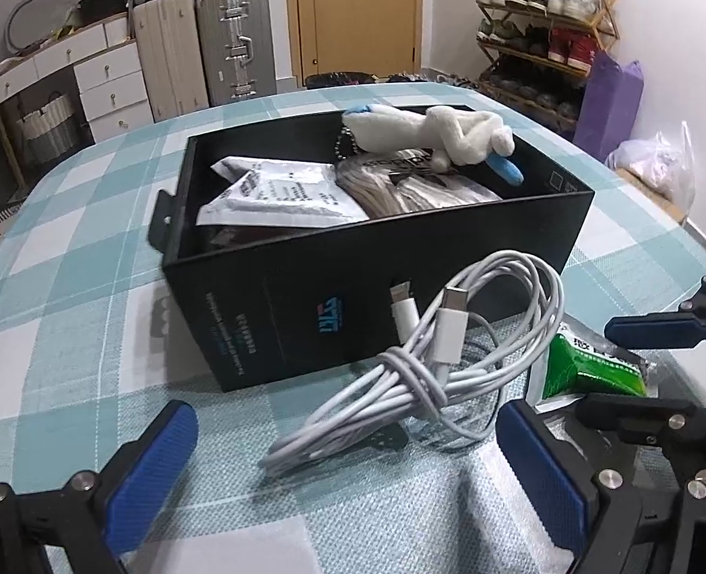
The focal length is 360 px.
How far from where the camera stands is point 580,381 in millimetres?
129

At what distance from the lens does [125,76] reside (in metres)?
1.261

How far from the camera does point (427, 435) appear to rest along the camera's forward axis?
0.441ft

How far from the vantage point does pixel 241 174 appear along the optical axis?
0.563ft

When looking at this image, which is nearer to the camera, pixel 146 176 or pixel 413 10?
pixel 146 176

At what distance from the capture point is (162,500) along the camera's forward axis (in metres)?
0.076

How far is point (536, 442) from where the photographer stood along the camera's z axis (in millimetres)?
82

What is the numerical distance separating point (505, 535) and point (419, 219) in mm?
120

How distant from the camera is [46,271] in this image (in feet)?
0.691

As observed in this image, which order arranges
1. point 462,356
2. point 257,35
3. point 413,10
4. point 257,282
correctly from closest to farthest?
point 257,282 < point 462,356 < point 257,35 < point 413,10

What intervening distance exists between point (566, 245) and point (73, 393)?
261mm

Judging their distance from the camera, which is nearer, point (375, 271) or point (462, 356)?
point (375, 271)

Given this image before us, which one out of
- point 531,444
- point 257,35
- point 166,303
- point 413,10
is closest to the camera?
point 531,444

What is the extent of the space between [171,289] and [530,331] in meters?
0.124

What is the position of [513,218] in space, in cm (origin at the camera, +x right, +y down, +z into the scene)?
(6.2, -2.7, 12.8)

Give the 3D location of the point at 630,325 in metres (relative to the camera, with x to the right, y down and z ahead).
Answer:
(0.143, 0.018, 0.145)

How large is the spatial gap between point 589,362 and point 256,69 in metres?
1.858

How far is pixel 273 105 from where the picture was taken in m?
0.448

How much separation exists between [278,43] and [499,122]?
7.466 feet

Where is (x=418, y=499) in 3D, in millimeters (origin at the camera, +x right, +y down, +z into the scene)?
(24, 78, 116)

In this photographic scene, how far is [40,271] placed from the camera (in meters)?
0.212

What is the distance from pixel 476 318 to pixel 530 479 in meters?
0.087

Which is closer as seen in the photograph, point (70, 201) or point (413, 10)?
point (70, 201)
